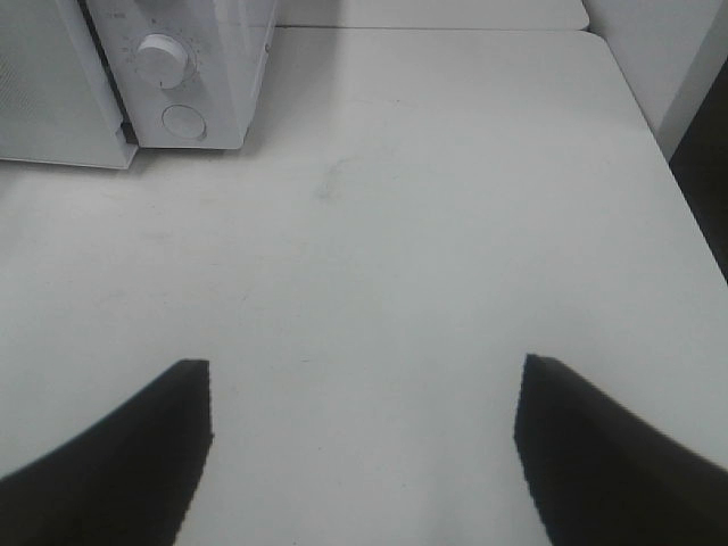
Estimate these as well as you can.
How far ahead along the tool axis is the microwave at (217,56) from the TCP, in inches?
approximately 14.5 in
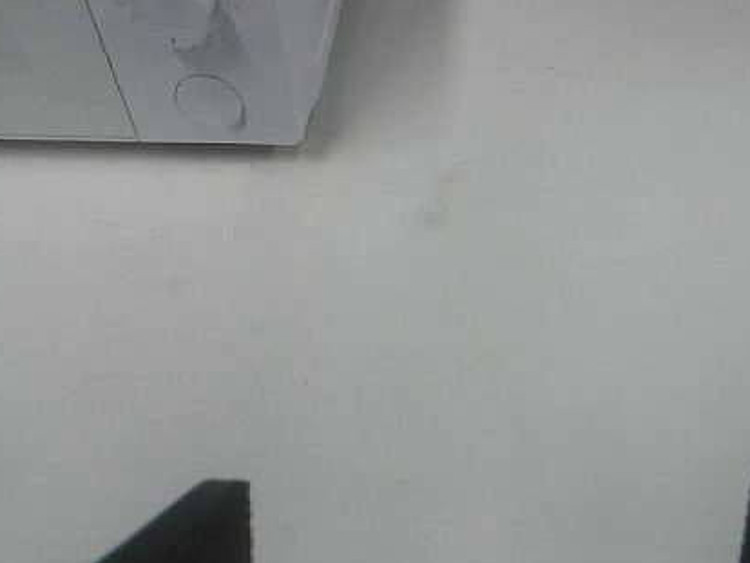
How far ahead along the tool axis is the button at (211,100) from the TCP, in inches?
approximately 15.7 in
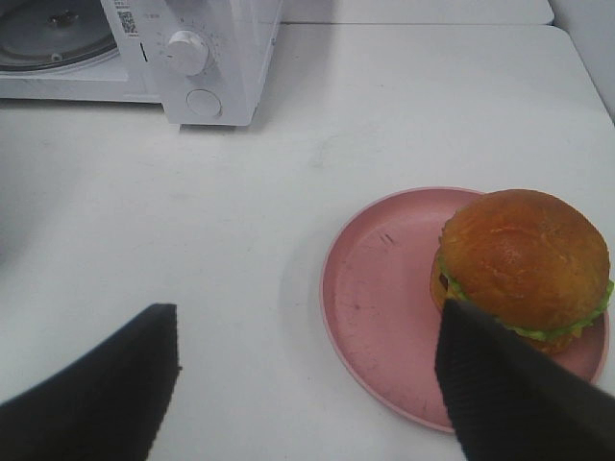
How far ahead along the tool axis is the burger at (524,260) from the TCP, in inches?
approximately 6.5 in
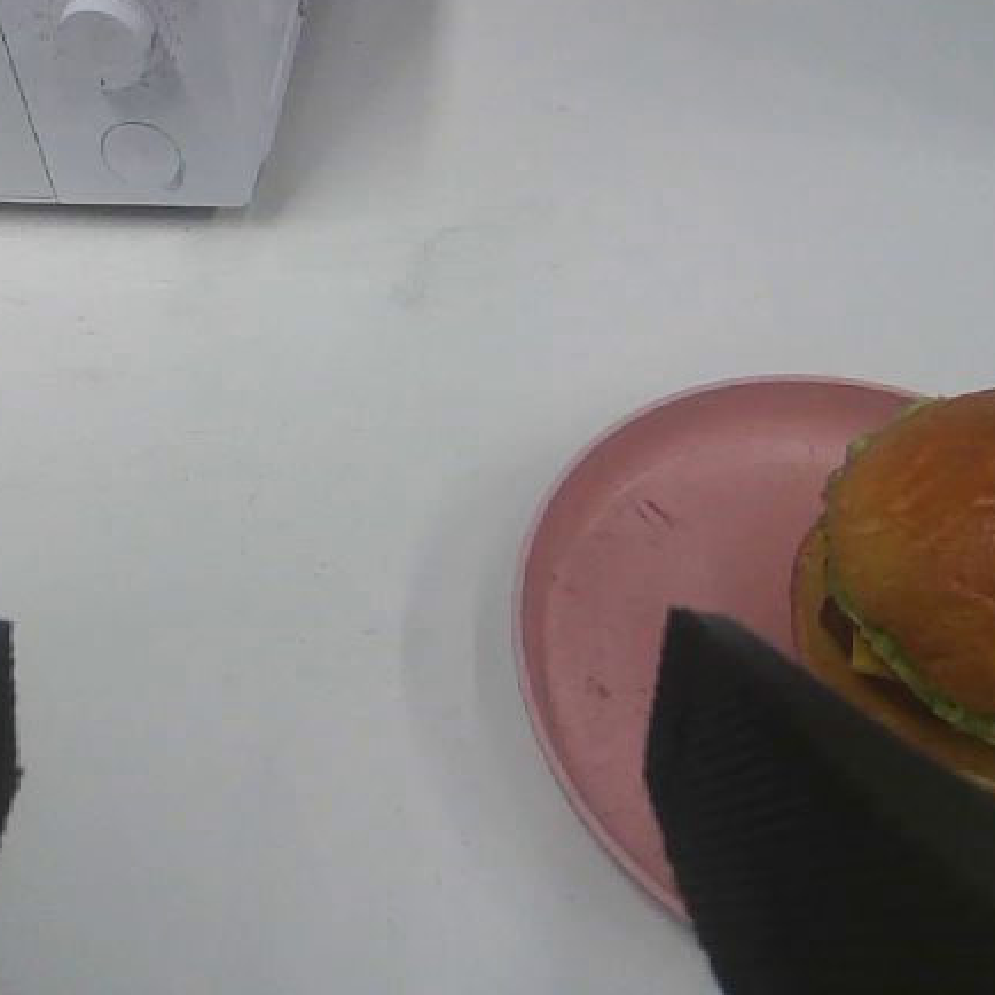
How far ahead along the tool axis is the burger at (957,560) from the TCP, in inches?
approximately 6.2 in
